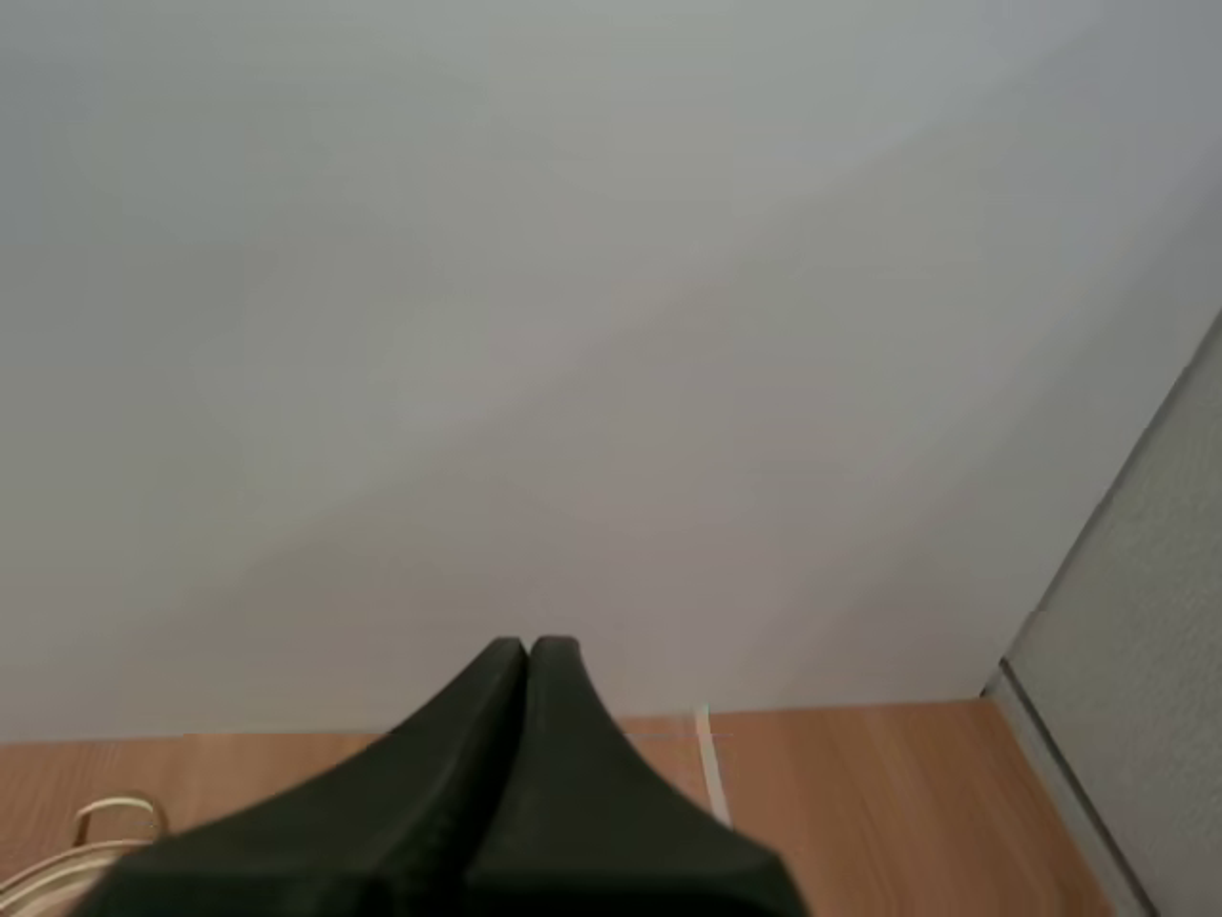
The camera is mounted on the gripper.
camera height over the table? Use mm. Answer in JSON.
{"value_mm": 562}
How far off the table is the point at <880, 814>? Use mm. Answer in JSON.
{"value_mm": 0}
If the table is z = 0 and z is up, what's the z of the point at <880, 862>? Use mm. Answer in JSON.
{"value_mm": 0}
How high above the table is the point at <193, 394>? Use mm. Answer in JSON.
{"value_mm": 333}
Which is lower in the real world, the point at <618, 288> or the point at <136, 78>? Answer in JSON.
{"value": "point at <618, 288>"}
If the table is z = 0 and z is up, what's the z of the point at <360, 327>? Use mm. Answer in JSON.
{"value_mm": 372}
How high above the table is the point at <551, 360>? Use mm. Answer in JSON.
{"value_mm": 351}
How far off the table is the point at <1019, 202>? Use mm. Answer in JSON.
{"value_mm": 440}
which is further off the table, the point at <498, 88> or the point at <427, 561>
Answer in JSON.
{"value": "point at <498, 88>"}
